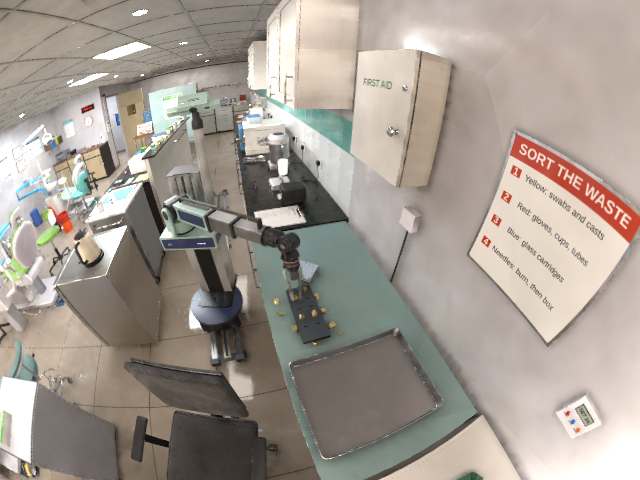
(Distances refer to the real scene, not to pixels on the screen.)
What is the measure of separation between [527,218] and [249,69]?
14.049ft

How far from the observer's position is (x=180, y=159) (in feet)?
10.56

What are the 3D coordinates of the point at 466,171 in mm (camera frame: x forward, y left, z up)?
(634, -450, 210)

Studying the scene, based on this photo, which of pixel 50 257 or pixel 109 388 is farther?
pixel 50 257

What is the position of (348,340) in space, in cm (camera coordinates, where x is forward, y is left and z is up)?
(88.3, -11.0, -38.9)

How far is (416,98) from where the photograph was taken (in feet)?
1.95

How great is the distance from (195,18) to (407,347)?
283.1 centimetres

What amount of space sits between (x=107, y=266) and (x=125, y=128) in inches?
273.94

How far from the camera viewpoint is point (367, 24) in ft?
2.75

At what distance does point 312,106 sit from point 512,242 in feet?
3.59

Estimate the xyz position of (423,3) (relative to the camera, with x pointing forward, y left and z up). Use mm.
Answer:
(513, -367, 840)

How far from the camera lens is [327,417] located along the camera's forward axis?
2.102 ft

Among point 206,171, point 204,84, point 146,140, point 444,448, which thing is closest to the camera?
point 444,448

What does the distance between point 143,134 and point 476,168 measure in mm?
6345

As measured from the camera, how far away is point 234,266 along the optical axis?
7.863ft

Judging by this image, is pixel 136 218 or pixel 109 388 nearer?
pixel 109 388

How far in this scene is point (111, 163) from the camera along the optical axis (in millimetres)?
4589

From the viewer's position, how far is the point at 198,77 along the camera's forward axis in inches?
235.29

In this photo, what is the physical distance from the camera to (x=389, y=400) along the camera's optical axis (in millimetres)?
684

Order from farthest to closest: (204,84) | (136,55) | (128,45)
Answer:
(204,84)
(136,55)
(128,45)

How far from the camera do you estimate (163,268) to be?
2.29m

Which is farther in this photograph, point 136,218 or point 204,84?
point 204,84

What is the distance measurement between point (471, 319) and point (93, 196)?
6439mm
